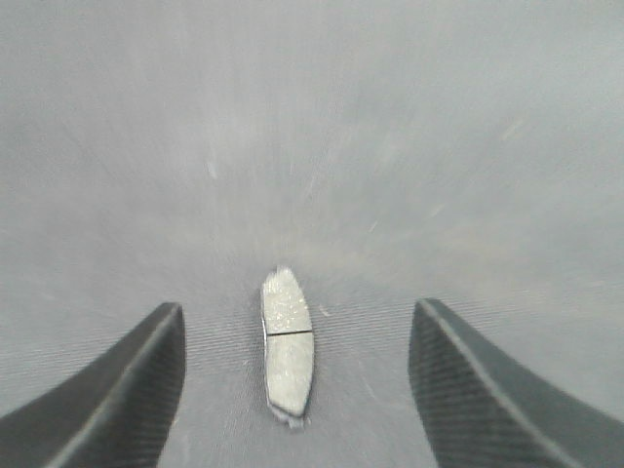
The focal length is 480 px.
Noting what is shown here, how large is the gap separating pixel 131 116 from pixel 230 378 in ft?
0.85

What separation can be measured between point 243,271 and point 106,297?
10.2 centimetres

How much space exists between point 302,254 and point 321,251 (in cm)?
1.5

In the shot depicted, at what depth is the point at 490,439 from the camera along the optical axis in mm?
77

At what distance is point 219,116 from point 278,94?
2.44 inches

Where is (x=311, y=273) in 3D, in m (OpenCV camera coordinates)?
(0.009, 0.047, 0.372)

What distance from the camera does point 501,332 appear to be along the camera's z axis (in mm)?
351

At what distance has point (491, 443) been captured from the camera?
3.02 inches

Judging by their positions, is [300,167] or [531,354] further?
[300,167]

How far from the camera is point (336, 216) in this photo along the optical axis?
0.40 meters

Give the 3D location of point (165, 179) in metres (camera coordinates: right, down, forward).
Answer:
(-0.116, -0.028, 0.412)

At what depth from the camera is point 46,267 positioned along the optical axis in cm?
37.1

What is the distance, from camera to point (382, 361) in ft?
1.12

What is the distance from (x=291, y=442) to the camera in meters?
0.31

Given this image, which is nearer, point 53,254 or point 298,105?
point 53,254

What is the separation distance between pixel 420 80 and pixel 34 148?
366 millimetres

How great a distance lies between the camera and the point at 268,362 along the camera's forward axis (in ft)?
1.11

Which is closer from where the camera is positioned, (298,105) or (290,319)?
(290,319)

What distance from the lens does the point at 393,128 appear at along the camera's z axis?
0.45 m

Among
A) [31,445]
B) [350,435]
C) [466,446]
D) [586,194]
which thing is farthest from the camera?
[586,194]

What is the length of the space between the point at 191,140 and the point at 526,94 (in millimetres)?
325

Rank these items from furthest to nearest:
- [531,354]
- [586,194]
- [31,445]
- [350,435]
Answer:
1. [586,194]
2. [531,354]
3. [350,435]
4. [31,445]

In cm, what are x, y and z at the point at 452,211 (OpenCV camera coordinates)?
(12.7, -0.1, 40.2)
